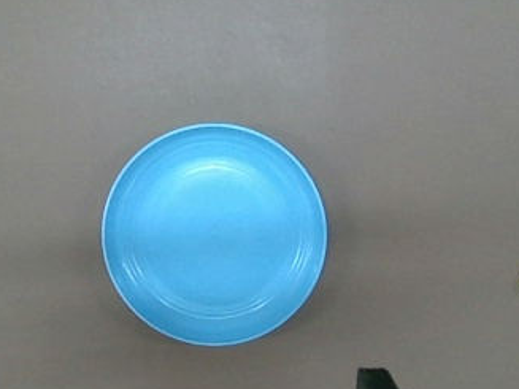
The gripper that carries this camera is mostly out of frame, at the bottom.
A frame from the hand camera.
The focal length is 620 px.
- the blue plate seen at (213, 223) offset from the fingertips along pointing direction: 15 inches
